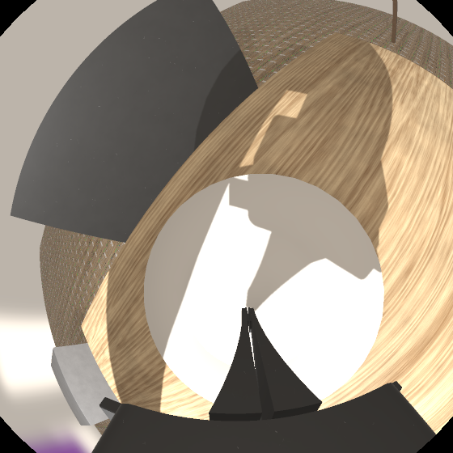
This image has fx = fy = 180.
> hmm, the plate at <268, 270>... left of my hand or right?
Right, no doubt.
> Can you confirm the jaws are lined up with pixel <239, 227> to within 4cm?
No.
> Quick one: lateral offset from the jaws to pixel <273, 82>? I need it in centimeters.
About 4.3cm right, I think.
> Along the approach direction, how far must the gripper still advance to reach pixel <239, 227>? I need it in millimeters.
It's 29mm.
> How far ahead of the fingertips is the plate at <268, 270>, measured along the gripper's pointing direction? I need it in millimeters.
Close to 11mm.
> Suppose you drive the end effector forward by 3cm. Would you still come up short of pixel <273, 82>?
Yes.
